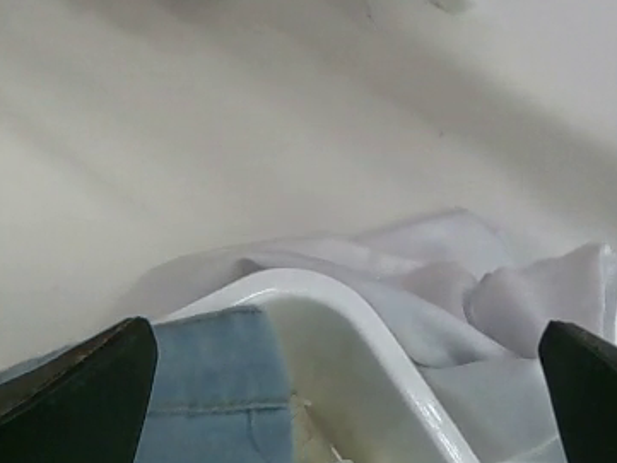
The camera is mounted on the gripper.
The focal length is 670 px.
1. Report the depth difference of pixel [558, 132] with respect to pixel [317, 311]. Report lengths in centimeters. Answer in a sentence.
The depth of pixel [558, 132] exceeds that of pixel [317, 311] by 23.7 cm.
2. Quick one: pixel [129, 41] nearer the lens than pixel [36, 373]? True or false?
False.
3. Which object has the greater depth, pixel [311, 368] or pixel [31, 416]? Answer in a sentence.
For pixel [311, 368] versus pixel [31, 416], the deeper object is pixel [311, 368].
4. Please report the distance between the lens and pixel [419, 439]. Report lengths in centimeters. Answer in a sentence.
Pixel [419, 439] sits 25.9 cm from the camera.
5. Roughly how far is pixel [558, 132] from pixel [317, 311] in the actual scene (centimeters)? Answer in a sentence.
As the crow flies, pixel [558, 132] to pixel [317, 311] is 32.5 cm.
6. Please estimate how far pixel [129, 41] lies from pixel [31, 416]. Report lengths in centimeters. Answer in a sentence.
Taking depth into account, pixel [129, 41] and pixel [31, 416] are 46.9 cm apart.
